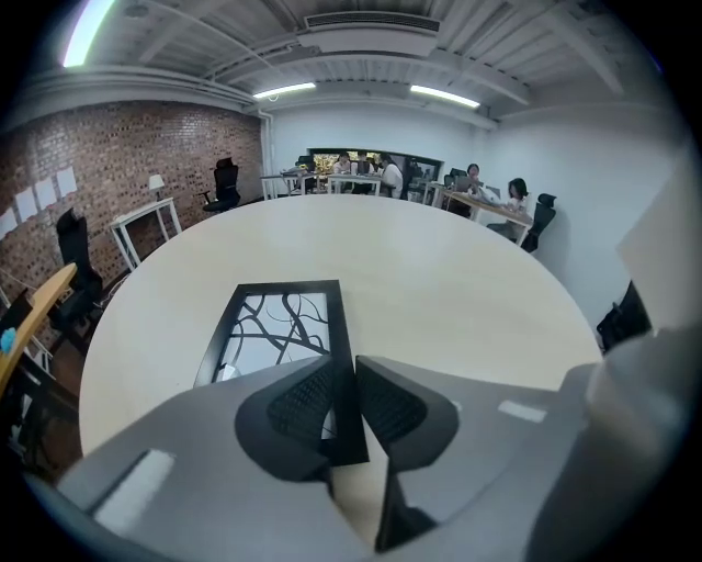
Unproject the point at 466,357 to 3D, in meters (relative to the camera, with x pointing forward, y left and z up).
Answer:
(0.103, -0.088, -0.059)

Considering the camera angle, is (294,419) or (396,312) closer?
(294,419)

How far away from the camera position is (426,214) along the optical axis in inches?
17.64

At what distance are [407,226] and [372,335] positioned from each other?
28.9 cm

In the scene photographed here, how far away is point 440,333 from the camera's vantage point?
12.2 centimetres

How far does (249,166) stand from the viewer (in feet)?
8.997

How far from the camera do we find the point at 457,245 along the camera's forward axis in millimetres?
278

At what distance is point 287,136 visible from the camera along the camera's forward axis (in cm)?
273.4

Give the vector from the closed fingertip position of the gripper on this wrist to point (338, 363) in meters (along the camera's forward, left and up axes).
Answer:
(0.005, 0.017, -0.010)

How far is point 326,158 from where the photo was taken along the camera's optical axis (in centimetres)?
295.3

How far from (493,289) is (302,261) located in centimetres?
25.0

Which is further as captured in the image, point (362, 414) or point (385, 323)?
point (385, 323)

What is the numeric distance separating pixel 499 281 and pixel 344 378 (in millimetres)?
239

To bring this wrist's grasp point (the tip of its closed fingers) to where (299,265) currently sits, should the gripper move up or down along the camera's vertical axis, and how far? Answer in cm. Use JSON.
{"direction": "up", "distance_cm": 7.1}

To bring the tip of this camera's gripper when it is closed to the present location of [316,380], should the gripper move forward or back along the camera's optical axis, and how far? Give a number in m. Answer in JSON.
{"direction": "back", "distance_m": 0.022}

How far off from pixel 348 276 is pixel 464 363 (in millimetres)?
138

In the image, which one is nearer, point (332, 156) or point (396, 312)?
point (396, 312)

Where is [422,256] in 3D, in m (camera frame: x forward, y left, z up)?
(0.231, -0.106, 0.033)

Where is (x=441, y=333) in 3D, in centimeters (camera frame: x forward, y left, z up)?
(12.2, -7.5, -4.5)

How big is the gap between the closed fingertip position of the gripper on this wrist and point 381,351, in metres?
0.014

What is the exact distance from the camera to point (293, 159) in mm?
3021

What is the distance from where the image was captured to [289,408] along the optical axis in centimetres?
6.1

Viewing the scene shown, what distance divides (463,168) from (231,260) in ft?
12.790

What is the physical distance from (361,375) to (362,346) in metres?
0.022

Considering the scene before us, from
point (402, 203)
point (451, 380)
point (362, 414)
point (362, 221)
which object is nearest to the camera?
point (451, 380)

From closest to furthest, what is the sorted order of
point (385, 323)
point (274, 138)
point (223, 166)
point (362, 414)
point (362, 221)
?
point (362, 414) → point (385, 323) → point (362, 221) → point (223, 166) → point (274, 138)

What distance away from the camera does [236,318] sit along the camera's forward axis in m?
0.138
